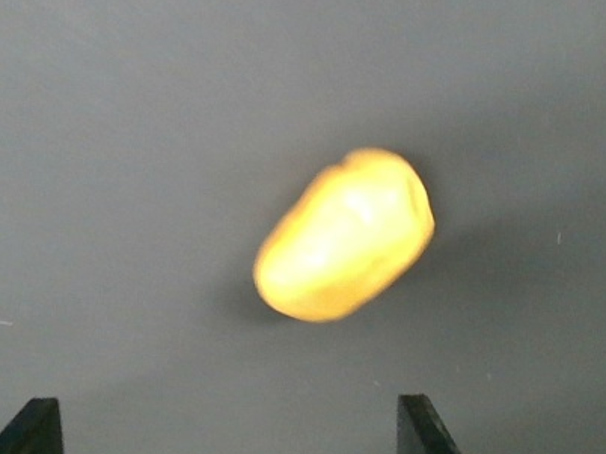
depth to the spot at column 254, row 371 ... 33.6 centimeters
larger camera distance the potato @ column 347, row 234 or the spot at column 394, row 293 ... The spot at column 394, row 293
depth of the spot at column 386, row 219 ... 26.8 centimeters
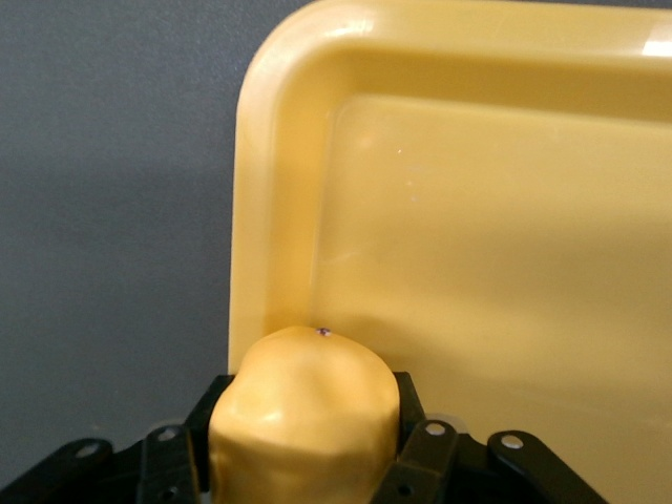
depth to the yellow-tan potato @ column 306, row 415 ... 11.4 centimeters
larger camera distance the spot at column 580, row 273 or the spot at column 327, row 414 ... The spot at column 580, row 273
depth of the spot at column 127, row 166 ... 17.4 centimeters
